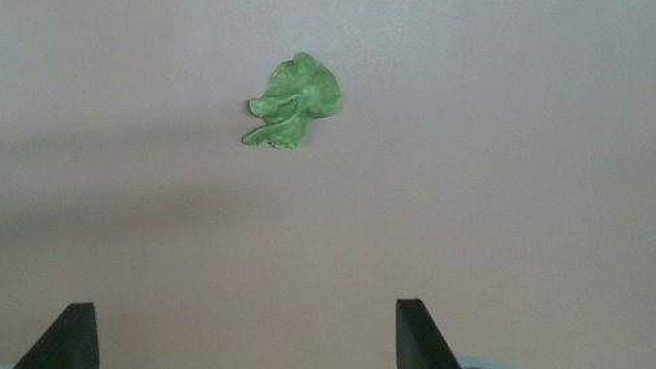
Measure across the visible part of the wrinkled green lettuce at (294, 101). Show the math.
True size ≈ 12.6 cm
Edge pixels: (252, 144), (327, 69)
Size in the image = √((327 - 252)² + (144 - 69)²) = 106 px
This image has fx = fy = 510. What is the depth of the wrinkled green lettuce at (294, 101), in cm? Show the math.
Distance from the camera = focal length × true size / size in the image = 510 × 12.6 / 106 = 60.6 cm
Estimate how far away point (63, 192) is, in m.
0.613
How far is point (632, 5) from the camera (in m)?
0.612
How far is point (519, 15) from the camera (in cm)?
60.8
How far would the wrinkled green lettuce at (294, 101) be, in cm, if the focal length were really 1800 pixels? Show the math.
Distance from the camera = focal length × true size / size in the image = 1800 × 12.6 / 106 = 214.0 cm
